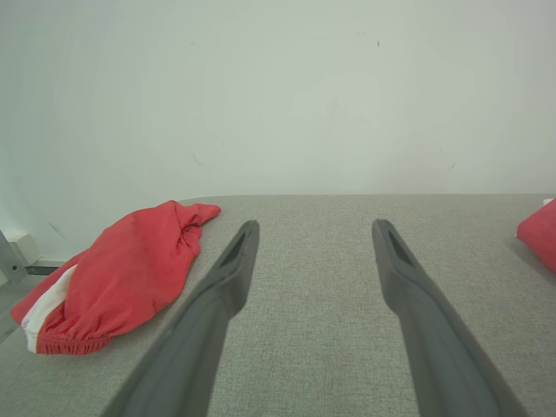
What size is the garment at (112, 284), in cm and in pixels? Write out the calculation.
True span ≈ 26.3 cm
Edge pixels: (29, 350), (215, 205)
Apparent span = sqrt((215 - 29)^2 + (350 - 205)^2) = 236 px
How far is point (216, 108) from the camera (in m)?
0.61
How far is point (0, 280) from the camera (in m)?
0.71
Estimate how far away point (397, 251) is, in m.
0.09
